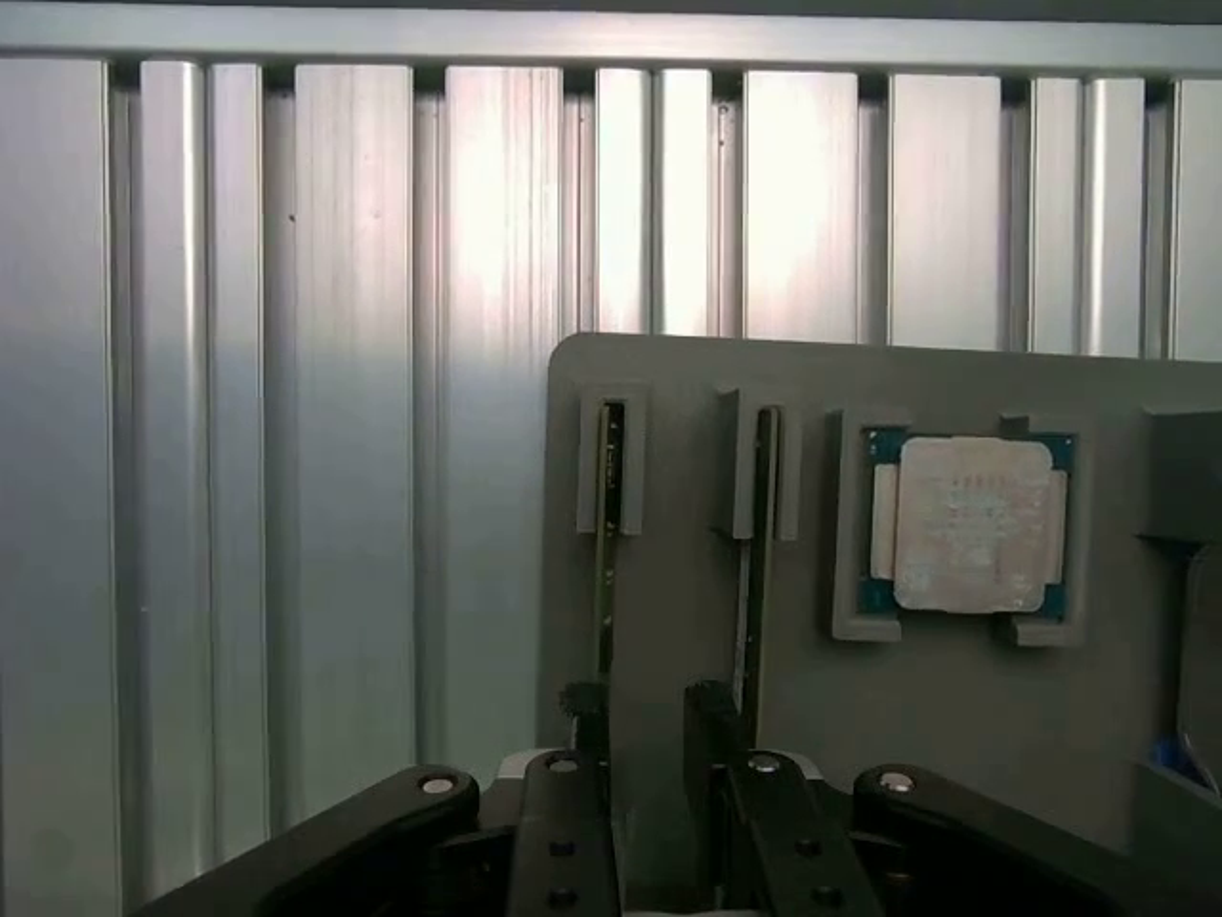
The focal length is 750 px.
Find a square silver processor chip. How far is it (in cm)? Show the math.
Location: (978, 495)
Edges: (973, 611), (981, 437)
Apparent size = sqrt((981 - 973)**2 + (611 - 437)**2) = 174 px
True size ~ 4.3 cm
Distance = focal length * true size / apparent size = 750 * 4.3 / 174 = 18.5 cm
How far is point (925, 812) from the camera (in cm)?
9.1
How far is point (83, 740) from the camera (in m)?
0.20
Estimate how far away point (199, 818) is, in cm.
20.2
